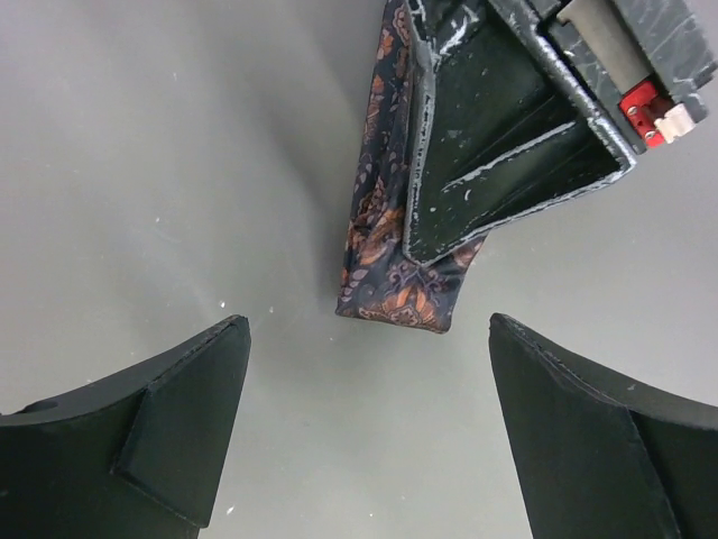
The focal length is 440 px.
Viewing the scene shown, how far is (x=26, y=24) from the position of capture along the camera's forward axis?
7.01 inches

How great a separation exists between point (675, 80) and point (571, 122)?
25 mm

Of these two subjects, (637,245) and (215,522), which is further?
(637,245)

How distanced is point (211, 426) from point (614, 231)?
21.4cm

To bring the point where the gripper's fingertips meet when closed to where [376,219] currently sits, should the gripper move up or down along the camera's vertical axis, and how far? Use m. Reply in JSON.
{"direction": "up", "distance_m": 0.040}

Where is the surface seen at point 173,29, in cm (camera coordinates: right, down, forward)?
(-8.3, -10.4, 18.8)

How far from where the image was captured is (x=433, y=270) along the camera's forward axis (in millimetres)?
182

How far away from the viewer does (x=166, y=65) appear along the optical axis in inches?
7.40

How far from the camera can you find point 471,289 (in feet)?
0.705

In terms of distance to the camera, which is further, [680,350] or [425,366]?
[680,350]

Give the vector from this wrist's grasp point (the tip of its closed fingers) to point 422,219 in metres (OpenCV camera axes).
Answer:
(0.019, -0.037, 0.006)

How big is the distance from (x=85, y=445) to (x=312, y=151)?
0.519 feet

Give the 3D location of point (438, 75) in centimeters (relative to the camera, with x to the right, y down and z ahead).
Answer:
(1.9, -5.0, 11.3)

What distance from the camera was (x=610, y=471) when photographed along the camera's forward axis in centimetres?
7.4

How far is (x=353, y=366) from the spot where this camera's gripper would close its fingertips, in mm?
63

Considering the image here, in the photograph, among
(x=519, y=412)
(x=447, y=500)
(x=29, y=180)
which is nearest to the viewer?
(x=519, y=412)

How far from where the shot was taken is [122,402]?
0.078m

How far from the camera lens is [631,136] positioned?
4.52 inches

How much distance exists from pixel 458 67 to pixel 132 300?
159 mm

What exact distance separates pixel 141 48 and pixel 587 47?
0.176 metres

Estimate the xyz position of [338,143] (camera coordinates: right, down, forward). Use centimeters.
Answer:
(-1.2, -5.9, 20.2)

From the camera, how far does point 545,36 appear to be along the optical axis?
0.101 m

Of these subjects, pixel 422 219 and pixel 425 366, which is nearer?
pixel 422 219

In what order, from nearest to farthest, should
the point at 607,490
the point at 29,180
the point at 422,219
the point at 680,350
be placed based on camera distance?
the point at 607,490, the point at 422,219, the point at 29,180, the point at 680,350

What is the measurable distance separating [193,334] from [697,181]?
10.70 inches

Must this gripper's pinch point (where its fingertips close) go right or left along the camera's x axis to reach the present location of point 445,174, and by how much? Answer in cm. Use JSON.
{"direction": "right", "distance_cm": 2.5}

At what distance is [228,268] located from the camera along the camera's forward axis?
0.641ft
